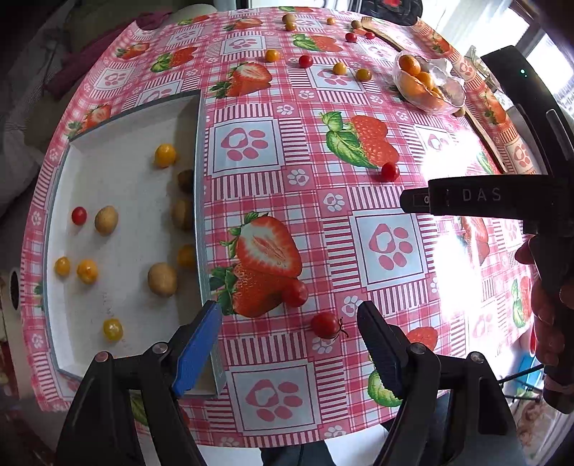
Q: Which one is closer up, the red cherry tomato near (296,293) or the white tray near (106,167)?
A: The red cherry tomato.
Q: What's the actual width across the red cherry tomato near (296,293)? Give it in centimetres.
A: Around 2.1 centimetres.
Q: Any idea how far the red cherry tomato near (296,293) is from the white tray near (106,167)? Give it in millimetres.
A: Around 263 millimetres.
